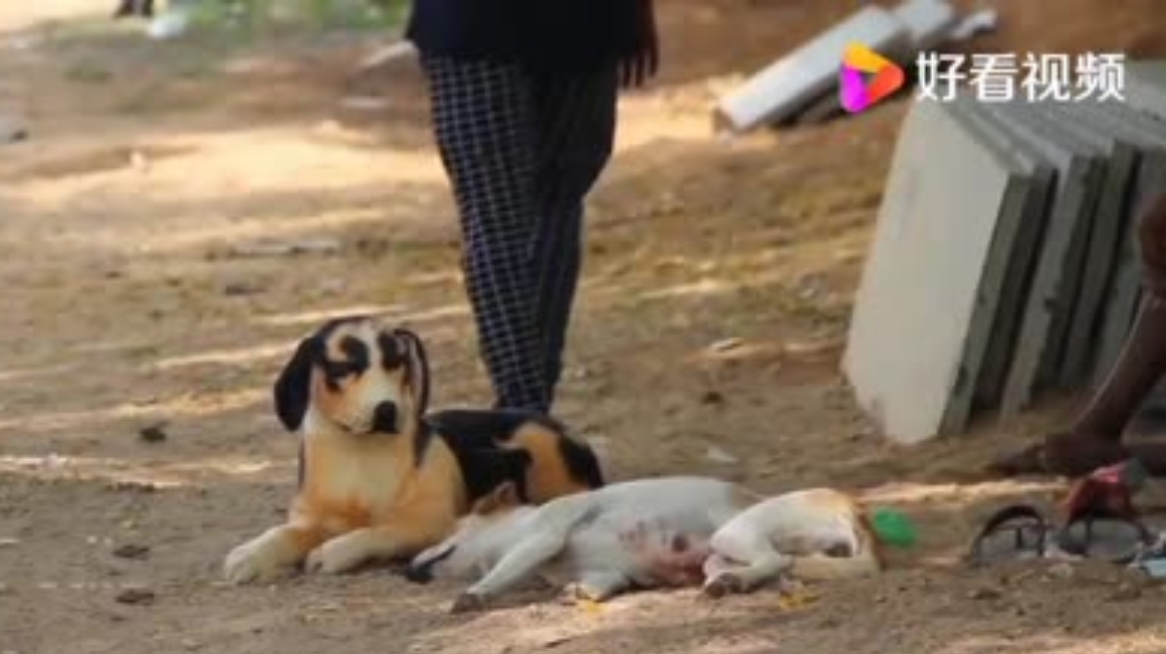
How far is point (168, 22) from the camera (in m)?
43.219
